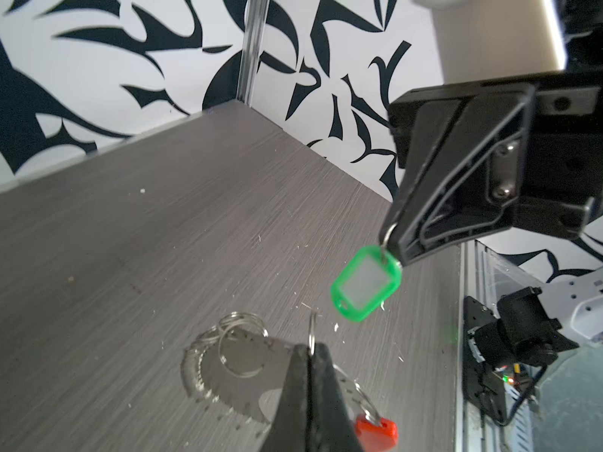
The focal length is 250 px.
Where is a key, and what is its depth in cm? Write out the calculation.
Location: (366, 283)
Edges: (338, 311), (392, 255)
Span in the image = √((392 - 338)² + (311 - 255)²) = 78 px
Real span ≈ 3.6 cm
Distance = focal length · real span / span in the image = 250 · 3.6 / 78 = 11.5 cm
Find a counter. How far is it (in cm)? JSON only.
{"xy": [133, 254], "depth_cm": 36.3}
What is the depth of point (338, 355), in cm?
37.4
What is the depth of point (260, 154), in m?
0.61
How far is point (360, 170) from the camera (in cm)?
74.2
